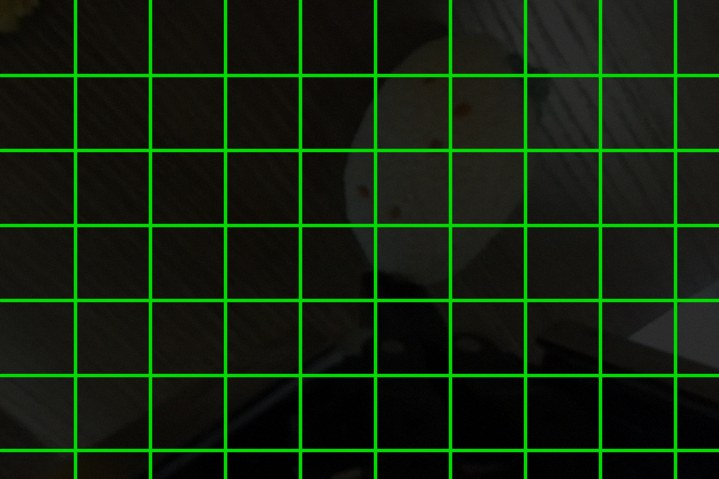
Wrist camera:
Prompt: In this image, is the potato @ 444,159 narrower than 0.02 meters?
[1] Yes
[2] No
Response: 2

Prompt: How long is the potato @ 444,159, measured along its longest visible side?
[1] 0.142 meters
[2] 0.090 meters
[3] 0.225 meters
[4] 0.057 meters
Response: 4

